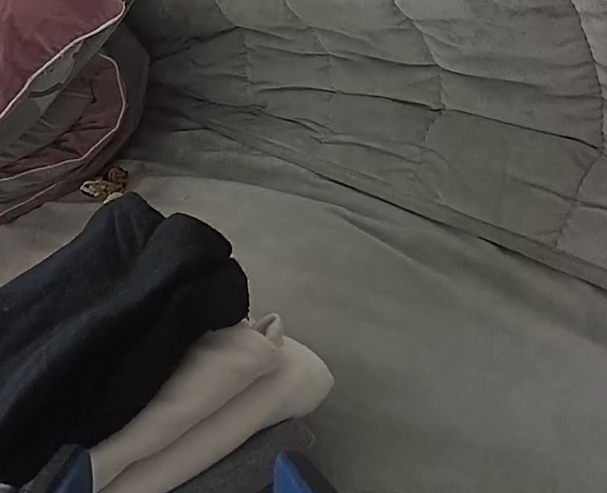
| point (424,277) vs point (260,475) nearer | point (260,475) |
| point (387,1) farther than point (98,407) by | 20.5 centimetres |
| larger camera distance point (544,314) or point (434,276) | point (434,276) |
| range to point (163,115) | 93.6 centimetres |
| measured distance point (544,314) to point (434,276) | 8.4 centimetres |
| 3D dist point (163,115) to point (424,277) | 61.1 centimetres |
